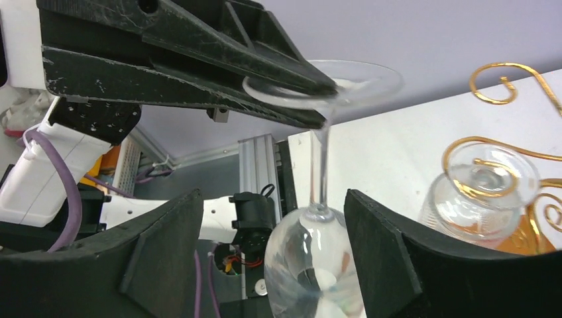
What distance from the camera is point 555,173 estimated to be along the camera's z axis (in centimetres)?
52.0

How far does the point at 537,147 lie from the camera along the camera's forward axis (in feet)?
1.83

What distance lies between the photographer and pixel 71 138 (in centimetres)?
25.8

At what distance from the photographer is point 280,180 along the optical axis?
0.69 m

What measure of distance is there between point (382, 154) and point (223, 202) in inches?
14.59

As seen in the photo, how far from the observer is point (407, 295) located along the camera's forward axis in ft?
0.26

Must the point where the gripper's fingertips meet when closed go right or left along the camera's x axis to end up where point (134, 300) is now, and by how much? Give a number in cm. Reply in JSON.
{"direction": "left", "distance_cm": 3.7}

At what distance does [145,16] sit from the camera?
11.3 centimetres

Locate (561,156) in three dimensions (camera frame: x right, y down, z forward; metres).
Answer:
(0.518, -0.003, 0.522)

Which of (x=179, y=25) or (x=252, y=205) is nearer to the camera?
(x=179, y=25)

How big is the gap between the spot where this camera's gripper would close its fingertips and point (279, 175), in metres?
0.55

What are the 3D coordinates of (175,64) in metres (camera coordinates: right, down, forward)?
(-0.046, -0.041, 0.126)

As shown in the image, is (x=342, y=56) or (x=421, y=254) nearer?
(x=421, y=254)

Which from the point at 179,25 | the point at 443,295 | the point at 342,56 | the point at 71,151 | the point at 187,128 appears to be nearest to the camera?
the point at 443,295

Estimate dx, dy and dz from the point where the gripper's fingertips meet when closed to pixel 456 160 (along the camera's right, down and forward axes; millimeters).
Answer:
(142, -17, 74)

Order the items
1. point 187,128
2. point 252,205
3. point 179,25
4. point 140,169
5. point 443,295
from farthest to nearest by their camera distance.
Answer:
point 140,169
point 187,128
point 252,205
point 179,25
point 443,295

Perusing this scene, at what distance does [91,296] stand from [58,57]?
0.11 meters

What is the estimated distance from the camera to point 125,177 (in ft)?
2.33

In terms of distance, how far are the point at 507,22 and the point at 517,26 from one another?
0.093ft

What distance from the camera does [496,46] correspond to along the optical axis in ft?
1.96

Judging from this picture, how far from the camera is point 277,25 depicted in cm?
14.9

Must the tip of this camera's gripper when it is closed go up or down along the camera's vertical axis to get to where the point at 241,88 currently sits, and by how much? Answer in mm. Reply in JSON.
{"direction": "up", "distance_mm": 47}

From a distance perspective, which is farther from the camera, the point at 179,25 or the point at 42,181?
the point at 42,181

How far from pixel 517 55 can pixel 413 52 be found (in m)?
0.24

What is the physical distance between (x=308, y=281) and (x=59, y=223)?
0.34 metres

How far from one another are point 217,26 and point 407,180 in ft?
1.78

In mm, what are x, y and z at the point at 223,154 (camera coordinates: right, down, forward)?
(-145, -10, 758)
